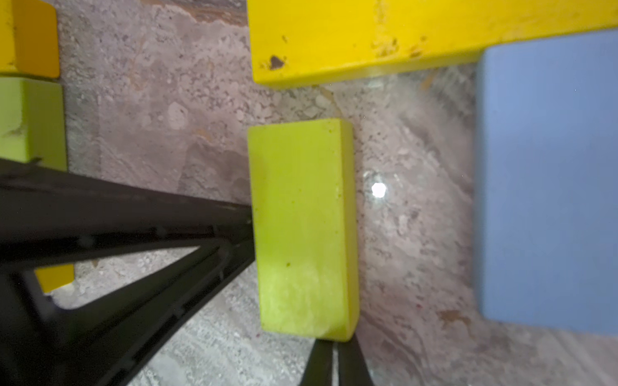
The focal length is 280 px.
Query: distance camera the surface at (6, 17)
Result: Roughly 0.124 meters
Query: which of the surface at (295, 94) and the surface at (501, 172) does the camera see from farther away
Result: The surface at (295, 94)
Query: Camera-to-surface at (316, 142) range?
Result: Roughly 0.078 meters
